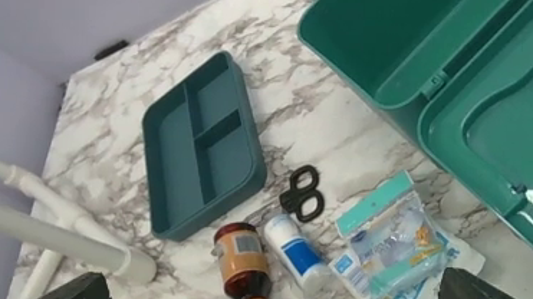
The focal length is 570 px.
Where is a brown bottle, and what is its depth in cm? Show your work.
Position in the image: (239, 247)
Endpoints: (223, 280), (268, 270)
Size in the image = sqrt((268 - 223)^2 + (280 - 270)^2) = 46 px
Real size: about 4.3 cm
Depth = focal length * real size / size in the image = 570 * 4.3 / 46 = 53.3 cm
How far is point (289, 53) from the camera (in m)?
0.671
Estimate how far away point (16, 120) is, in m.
0.973
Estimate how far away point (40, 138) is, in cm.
100.4
